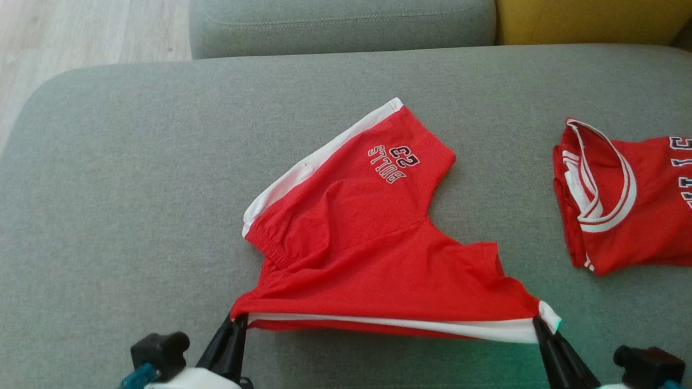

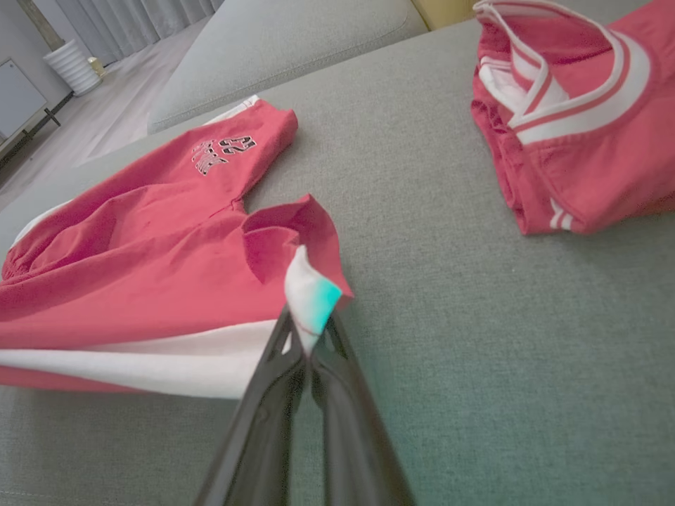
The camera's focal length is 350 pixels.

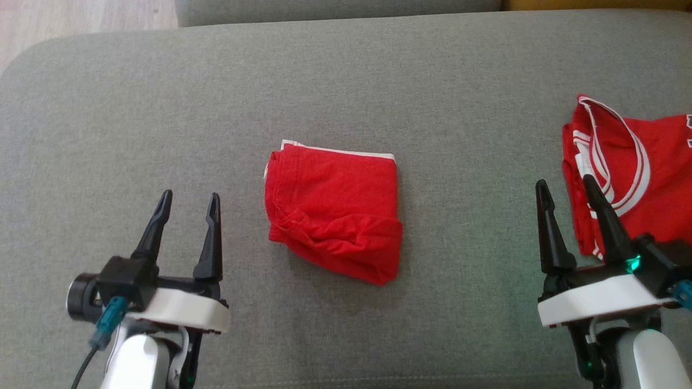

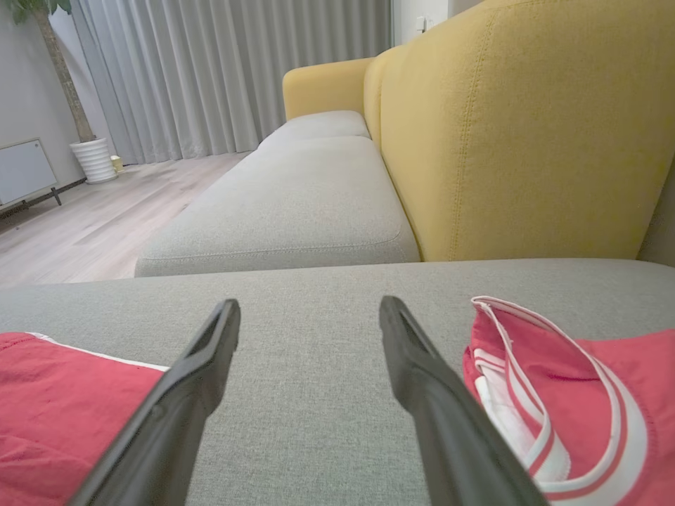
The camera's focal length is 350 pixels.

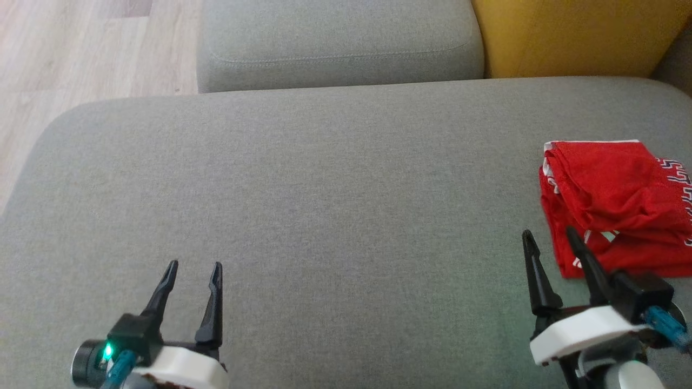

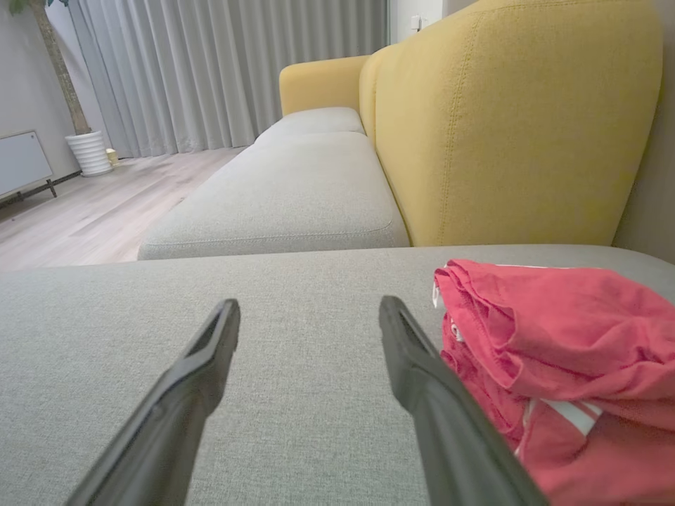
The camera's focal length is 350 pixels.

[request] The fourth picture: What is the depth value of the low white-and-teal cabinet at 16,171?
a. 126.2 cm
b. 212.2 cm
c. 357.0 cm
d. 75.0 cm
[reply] b.
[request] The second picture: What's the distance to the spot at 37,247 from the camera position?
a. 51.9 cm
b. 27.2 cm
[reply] b.
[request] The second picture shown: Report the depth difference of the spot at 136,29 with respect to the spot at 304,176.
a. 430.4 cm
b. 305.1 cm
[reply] b.
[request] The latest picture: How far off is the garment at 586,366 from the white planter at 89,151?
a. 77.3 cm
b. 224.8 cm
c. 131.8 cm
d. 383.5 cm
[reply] d.
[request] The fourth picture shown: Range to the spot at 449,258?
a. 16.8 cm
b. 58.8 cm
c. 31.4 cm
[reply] b.
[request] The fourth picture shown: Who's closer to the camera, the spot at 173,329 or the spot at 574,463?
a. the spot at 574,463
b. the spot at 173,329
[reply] a.
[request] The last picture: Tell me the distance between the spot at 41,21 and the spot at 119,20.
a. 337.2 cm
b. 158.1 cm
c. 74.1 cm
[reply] c.
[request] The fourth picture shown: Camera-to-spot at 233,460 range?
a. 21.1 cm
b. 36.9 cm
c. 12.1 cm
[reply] a.
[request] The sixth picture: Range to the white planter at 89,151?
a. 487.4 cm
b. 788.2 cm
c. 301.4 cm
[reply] c.
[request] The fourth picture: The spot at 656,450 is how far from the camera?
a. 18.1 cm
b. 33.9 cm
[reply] a.
